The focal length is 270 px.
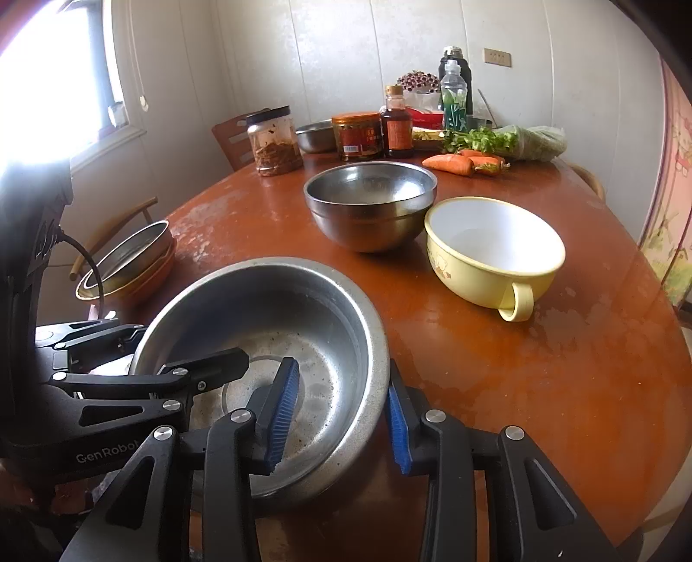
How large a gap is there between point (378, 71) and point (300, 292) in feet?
4.109

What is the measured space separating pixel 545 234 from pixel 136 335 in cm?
30.7

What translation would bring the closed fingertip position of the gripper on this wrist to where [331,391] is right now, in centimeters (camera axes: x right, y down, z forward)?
(-0.7, 1.8, 1.5)

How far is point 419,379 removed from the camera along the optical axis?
14.7 cm

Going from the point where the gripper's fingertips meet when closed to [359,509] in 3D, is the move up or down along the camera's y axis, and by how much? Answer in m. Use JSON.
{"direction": "down", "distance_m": 0.066}

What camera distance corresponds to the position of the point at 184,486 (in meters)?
0.055

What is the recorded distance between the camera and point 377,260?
235 millimetres

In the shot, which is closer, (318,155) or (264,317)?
(264,317)

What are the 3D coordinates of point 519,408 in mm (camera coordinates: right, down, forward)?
(103, 65, 119)

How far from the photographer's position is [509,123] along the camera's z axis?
0.814 m

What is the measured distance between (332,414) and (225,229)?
298 mm

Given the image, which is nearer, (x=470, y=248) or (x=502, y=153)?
(x=470, y=248)

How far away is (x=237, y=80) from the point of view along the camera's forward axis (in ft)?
3.486

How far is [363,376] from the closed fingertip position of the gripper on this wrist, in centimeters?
1.8

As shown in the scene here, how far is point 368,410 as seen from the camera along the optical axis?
93 mm

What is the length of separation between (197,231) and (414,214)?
1.038ft

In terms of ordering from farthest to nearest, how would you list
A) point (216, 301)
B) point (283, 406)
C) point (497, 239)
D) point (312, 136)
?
1. point (312, 136)
2. point (497, 239)
3. point (216, 301)
4. point (283, 406)

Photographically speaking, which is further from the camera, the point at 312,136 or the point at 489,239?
the point at 312,136

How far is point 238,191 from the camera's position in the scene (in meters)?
0.459

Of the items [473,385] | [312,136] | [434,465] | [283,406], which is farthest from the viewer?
[312,136]

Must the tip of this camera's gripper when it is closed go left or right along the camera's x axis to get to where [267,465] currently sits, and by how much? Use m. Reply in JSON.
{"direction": "left", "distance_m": 0.023}

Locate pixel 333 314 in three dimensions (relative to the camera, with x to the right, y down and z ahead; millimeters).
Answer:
(-4, 11, 154)

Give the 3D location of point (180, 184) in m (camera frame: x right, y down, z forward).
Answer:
(-0.794, -0.550, 1.061)

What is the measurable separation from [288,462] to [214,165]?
1.523 metres

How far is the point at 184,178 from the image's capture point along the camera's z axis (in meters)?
1.075

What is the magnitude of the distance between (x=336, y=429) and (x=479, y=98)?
39.72 inches

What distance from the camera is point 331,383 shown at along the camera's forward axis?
5.81 inches
